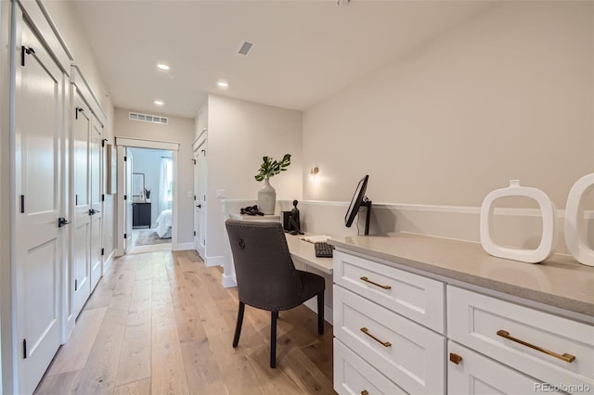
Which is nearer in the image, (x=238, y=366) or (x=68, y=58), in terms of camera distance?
(x=238, y=366)

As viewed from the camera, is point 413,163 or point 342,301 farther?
point 413,163

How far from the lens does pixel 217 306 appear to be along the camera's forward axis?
2457mm

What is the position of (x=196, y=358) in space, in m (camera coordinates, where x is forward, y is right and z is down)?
(1.66, -0.69, 1.11)

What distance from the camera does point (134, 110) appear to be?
14.9 feet

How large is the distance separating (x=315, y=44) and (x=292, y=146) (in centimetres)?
206

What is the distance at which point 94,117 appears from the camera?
2.75 meters

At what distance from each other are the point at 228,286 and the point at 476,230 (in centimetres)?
262

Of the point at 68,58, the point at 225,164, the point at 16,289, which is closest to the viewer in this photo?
the point at 16,289

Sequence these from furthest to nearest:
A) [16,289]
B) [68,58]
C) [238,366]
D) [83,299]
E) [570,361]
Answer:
[83,299] → [68,58] → [238,366] → [16,289] → [570,361]

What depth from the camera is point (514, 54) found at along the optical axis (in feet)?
6.35

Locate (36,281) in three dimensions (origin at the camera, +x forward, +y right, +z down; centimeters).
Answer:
(141, -152, 49)

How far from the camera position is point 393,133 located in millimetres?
2889

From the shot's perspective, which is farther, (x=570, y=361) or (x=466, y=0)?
(x=466, y=0)

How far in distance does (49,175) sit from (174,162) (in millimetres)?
3510

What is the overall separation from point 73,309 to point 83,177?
1173mm

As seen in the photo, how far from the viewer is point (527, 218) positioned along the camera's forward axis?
3.72 feet

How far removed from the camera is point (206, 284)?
3.05m

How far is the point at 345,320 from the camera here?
1209mm

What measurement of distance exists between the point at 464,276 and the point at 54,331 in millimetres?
2457

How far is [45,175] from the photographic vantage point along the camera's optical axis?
150cm

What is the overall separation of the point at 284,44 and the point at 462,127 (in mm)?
1964

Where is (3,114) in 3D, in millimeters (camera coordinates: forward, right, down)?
(1080, -1312, -371)
